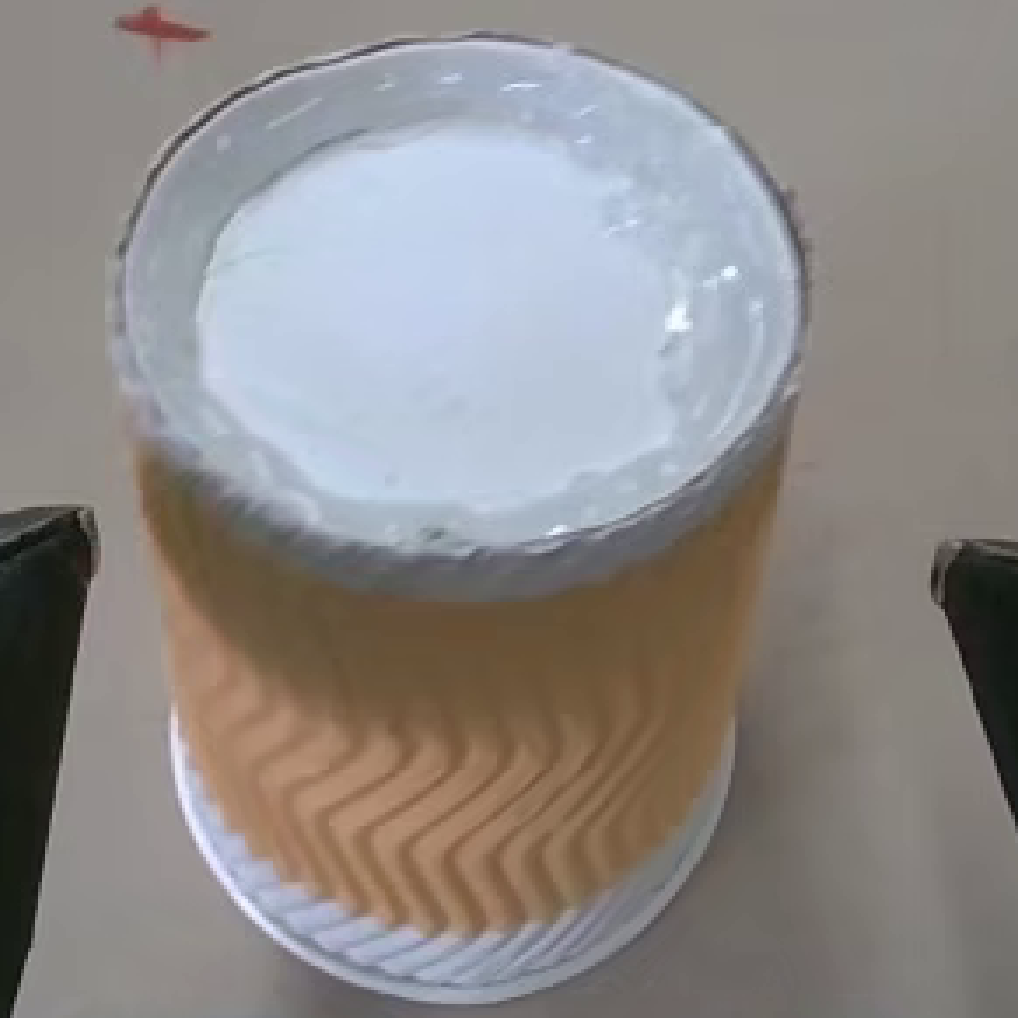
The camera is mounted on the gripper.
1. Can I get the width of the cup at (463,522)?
Something like 0.056 metres.
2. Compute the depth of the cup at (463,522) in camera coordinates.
Around 0.100 metres.
